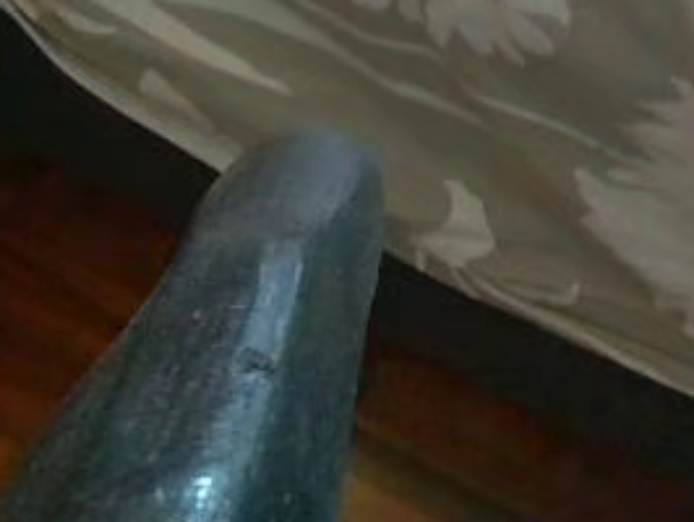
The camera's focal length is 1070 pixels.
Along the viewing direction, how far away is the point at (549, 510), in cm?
59.0 centimeters

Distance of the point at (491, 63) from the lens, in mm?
316 millimeters

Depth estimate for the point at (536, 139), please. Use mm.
335 millimeters

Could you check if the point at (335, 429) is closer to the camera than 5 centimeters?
No

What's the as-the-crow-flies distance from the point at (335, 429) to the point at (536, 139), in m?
0.266 meters

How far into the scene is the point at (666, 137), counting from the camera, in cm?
29.4 centimeters

